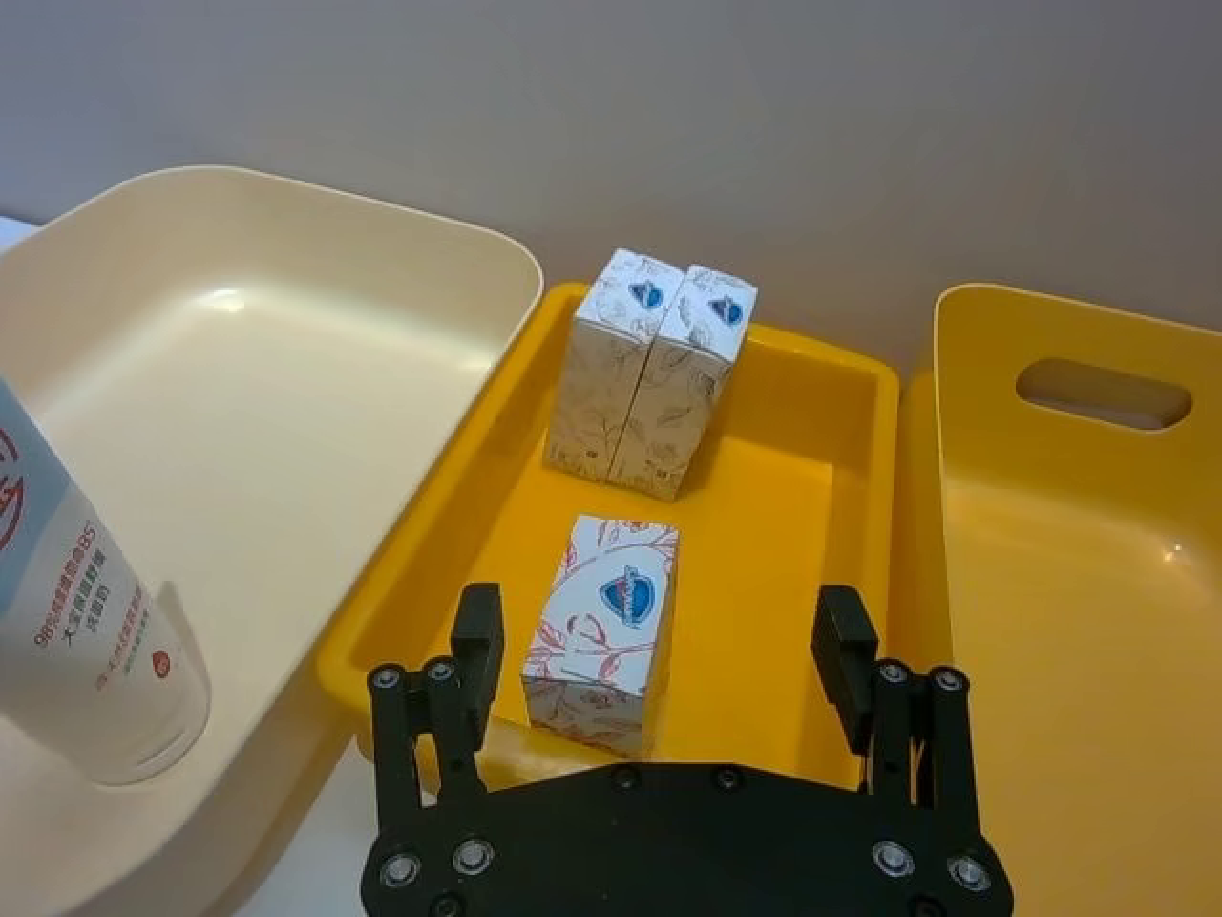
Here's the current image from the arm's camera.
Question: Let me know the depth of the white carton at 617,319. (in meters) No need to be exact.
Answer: About 0.32 meters.

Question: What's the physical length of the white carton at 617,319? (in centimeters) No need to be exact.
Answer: 11 centimeters end to end.

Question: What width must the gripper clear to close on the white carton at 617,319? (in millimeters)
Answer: 33 millimeters

